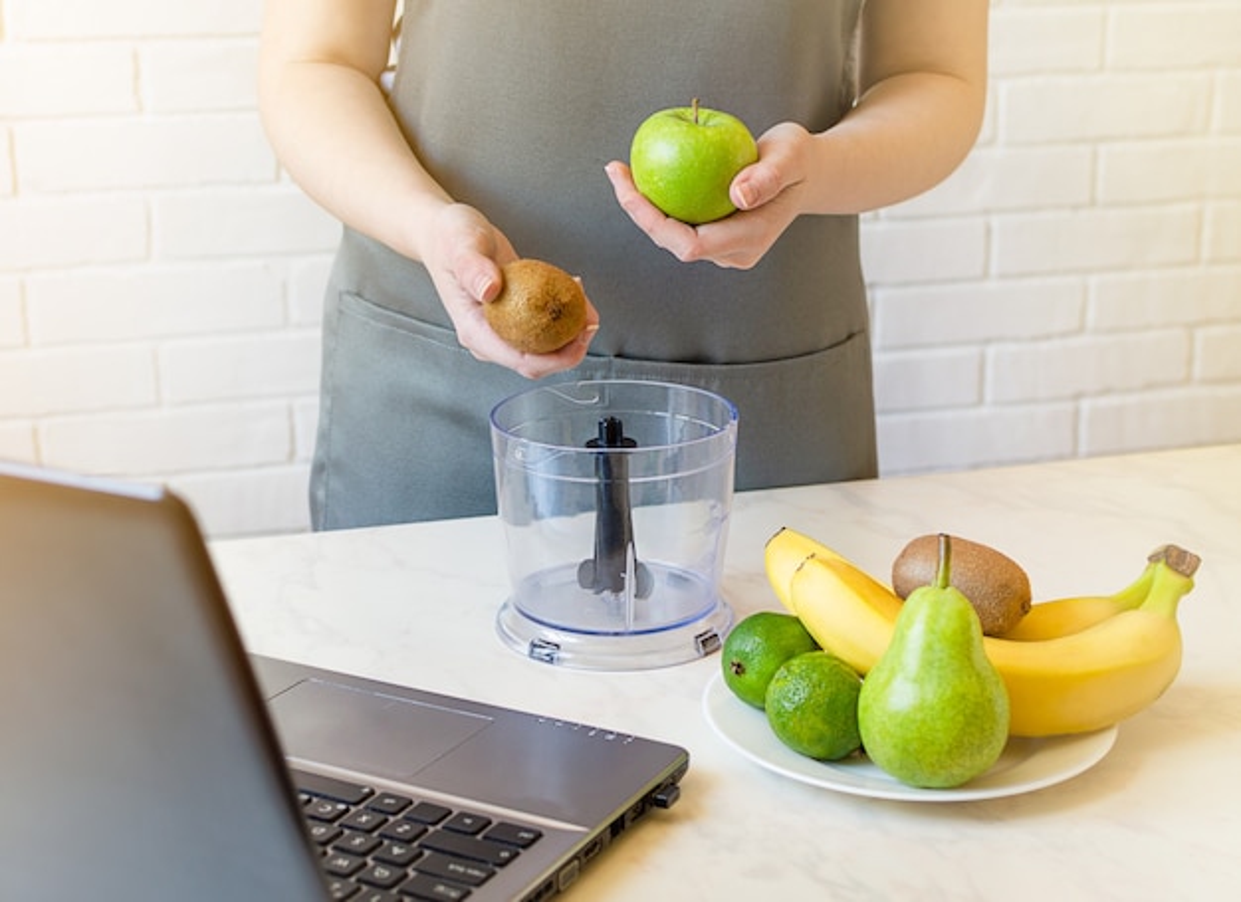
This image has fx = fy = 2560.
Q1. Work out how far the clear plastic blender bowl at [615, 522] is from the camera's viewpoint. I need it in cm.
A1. Around 136 centimetres.

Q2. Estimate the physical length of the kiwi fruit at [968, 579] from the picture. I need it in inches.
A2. Around 3 inches.

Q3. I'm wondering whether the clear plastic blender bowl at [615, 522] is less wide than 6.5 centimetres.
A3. No.

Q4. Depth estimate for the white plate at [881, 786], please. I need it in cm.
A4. Around 115 centimetres.

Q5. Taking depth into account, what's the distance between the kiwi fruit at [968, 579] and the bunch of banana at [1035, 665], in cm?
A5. Around 6 centimetres.

